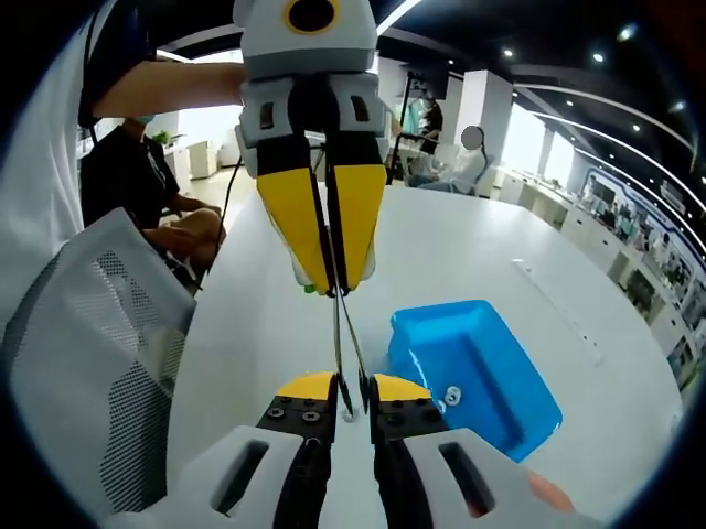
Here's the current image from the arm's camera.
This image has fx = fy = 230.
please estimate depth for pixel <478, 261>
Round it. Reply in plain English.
That's 41 cm.
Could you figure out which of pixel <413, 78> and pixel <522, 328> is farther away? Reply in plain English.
I'd go with pixel <413, 78>.
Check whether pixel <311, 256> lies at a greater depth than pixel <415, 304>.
No.
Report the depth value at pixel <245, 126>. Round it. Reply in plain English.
9 cm or so.
